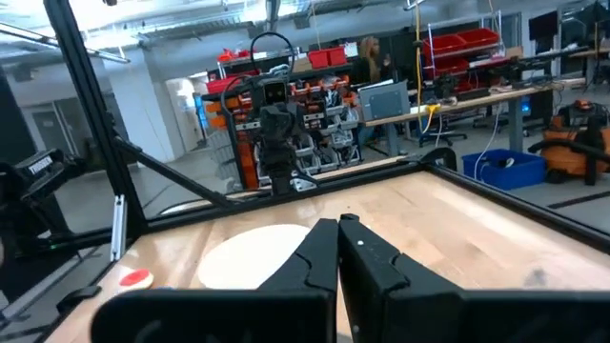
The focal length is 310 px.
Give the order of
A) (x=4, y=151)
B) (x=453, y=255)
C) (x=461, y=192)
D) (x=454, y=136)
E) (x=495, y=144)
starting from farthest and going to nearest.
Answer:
1. (x=454, y=136)
2. (x=495, y=144)
3. (x=4, y=151)
4. (x=461, y=192)
5. (x=453, y=255)

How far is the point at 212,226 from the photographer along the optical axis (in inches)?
27.02

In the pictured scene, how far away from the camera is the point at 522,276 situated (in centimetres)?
35.0

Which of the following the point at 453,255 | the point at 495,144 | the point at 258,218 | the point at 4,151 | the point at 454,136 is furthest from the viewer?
the point at 454,136

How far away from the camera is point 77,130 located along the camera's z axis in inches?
164.69

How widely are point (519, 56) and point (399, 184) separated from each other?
12.900ft

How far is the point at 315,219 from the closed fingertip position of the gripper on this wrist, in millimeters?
513

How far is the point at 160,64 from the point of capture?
465.7 cm

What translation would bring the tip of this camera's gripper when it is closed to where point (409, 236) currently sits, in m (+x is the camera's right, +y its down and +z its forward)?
(0.151, 0.081, 0.376)

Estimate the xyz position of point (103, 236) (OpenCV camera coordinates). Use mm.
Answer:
(-479, 149, 719)

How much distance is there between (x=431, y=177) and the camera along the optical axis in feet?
2.33

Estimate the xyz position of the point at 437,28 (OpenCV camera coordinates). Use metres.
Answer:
(1.803, -2.015, 4.236)

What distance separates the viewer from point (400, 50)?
3807mm

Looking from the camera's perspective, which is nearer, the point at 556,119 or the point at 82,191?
the point at 556,119

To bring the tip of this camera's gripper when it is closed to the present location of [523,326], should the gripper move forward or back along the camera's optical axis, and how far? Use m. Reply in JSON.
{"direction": "back", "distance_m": 0.073}

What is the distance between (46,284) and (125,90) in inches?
125.93

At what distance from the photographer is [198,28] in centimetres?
455.5

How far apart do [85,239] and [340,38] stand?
14.495 ft

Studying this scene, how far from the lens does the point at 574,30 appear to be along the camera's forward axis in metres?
3.83

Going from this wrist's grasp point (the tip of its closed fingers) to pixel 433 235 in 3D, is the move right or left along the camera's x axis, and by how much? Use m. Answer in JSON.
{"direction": "right", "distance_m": 0.183}

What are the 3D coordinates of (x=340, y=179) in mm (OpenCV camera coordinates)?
(88, 16, 796)

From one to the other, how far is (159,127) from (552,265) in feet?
16.68

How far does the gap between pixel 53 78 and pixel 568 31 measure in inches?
265.50

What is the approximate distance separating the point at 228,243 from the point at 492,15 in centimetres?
514.9

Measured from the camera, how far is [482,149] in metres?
3.20

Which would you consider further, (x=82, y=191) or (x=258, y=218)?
(x=82, y=191)

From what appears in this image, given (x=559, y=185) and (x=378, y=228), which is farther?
(x=559, y=185)
